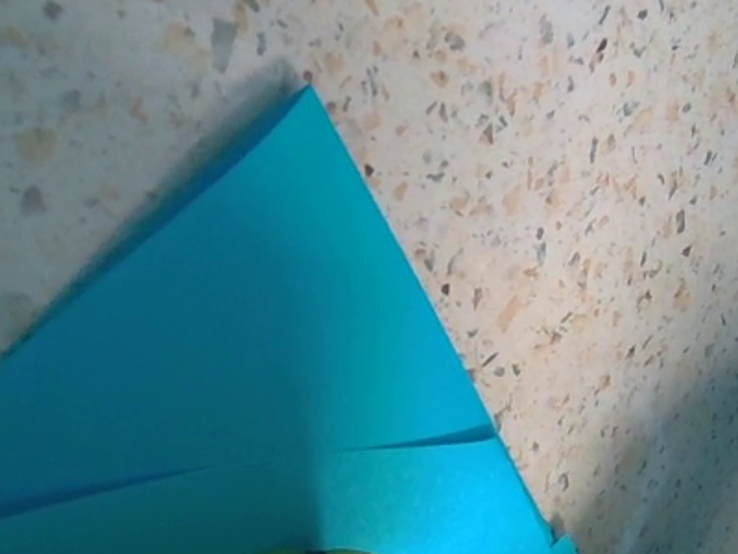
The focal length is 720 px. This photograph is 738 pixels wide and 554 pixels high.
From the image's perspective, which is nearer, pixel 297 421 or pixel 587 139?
pixel 297 421

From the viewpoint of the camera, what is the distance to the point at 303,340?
79 mm

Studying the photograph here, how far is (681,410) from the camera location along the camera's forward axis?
16.2 centimetres

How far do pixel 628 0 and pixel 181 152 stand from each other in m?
0.075

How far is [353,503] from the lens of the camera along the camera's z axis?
0.091 meters

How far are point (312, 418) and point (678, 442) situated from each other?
0.373 ft

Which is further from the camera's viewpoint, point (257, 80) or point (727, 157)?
point (727, 157)

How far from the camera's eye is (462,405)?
101 millimetres

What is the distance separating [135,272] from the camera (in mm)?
64

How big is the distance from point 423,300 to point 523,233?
0.023m

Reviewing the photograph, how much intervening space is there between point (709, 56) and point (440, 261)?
0.226 feet

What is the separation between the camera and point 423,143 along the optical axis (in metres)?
0.087

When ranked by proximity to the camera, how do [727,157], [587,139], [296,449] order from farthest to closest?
[727,157], [587,139], [296,449]

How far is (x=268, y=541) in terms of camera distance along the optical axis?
8.3 cm

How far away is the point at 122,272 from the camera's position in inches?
2.49

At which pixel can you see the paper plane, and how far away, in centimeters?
[229, 375], 7.3 centimeters

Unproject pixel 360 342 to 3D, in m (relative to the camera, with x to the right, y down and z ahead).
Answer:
(-0.001, 0.008, 0.085)

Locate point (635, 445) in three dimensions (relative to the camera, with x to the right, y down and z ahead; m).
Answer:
(0.054, 0.035, 0.151)
